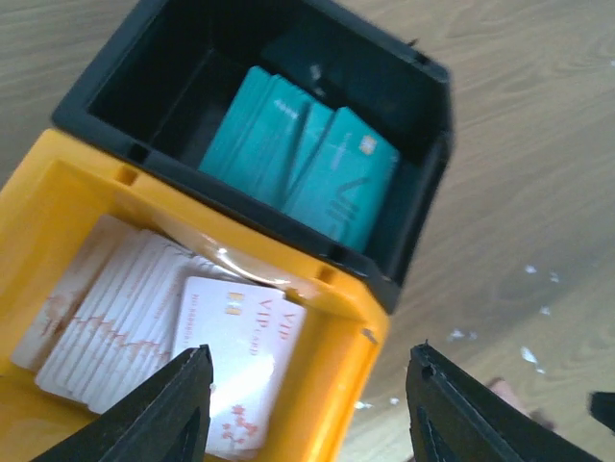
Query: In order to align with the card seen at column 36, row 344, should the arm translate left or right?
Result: left
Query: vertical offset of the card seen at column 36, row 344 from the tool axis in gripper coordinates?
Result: 57 millimeters down
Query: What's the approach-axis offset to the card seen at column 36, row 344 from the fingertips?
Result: roughly 73 millimeters
